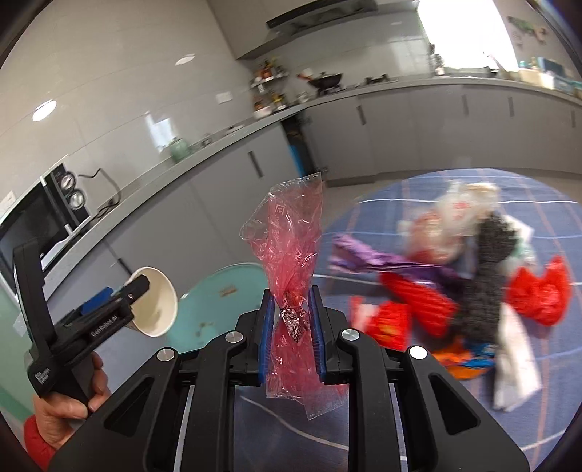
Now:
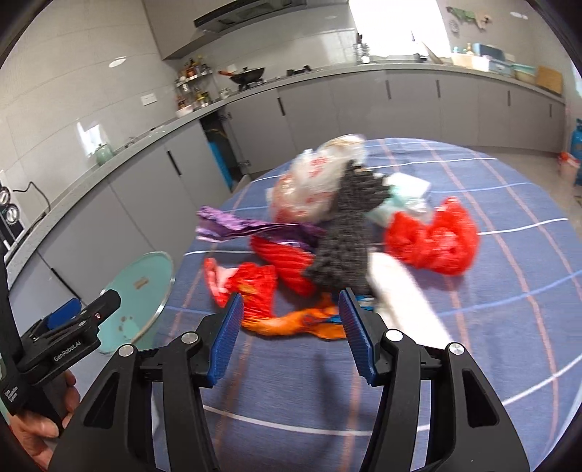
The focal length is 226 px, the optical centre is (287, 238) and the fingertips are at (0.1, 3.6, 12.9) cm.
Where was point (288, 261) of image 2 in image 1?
[426, 303]
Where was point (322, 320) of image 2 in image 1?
[457, 364]
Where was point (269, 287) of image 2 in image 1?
[404, 327]
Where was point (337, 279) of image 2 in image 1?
[482, 331]
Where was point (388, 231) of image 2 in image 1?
[511, 282]
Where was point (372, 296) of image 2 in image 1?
[496, 343]
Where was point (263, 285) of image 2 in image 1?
[400, 324]
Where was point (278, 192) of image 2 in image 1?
[420, 231]
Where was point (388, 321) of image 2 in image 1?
[505, 366]
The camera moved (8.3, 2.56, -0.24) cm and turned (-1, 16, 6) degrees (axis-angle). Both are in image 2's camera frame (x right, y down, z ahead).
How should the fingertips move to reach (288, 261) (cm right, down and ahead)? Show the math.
Match in image 1: (426, 303)
Lens distortion: too large to triangulate
Depth ≈ 21.1 cm
Right of the camera = (x - centre x) · depth / focal length = (288 - 287) · 21.1 / 226 = 0.1 cm
Down from the camera = (y - centre y) · depth / focal length = (261 - 238) · 21.1 / 226 = 2.1 cm
Offset = (right, down, depth) - fingertips = (0.1, 2.1, 21.1) - (0.1, 3.6, 12.9) = (0.0, -1.5, 8.2) cm
If I closed now, would that point be between the fingertips? no
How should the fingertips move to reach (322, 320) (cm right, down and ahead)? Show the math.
Match in image 1: (457, 364)
Lens distortion: too large to triangulate
Depth ≈ 16.2 cm
Right of the camera ≈ 2.6 cm
Down from the camera ≈ 6.2 cm
Offset = (right, down, depth) - fingertips = (2.6, 6.2, 16.2) - (0.1, 3.6, 12.9) = (2.5, 2.6, 3.3) cm
If I closed now, would that point be between the fingertips? no
